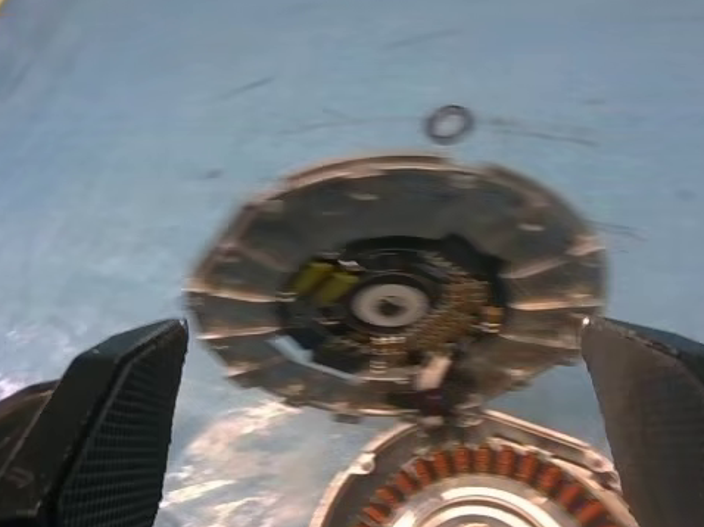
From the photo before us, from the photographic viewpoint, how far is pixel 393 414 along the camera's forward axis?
0.160m

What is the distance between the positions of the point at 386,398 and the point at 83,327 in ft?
0.581

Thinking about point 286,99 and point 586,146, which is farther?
point 286,99

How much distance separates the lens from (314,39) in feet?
0.968

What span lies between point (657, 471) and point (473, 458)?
0.070 m

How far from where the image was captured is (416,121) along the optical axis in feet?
0.811

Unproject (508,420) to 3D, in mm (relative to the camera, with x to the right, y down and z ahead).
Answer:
(39, 39, 148)

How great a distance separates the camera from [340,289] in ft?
0.452

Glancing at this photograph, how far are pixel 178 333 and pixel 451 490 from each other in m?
0.090

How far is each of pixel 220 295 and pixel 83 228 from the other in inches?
8.28

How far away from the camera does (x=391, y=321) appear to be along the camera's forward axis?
0.146 m

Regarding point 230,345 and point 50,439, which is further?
point 230,345

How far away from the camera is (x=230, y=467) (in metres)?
0.212

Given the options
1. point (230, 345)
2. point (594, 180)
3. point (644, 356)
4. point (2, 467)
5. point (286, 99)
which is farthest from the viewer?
point (286, 99)

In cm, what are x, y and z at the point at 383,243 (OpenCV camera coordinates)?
(0.7, -0.4, 12.8)

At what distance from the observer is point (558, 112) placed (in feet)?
0.734

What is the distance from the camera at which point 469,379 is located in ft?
0.499

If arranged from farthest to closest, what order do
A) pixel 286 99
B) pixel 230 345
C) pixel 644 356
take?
pixel 286 99 > pixel 230 345 > pixel 644 356

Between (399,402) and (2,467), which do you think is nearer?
(2,467)

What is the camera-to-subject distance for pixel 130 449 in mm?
75

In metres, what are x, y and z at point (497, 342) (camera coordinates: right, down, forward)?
(0.036, 0.020, 0.148)

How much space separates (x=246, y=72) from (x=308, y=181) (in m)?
0.214

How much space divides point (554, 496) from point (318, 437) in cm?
8.7
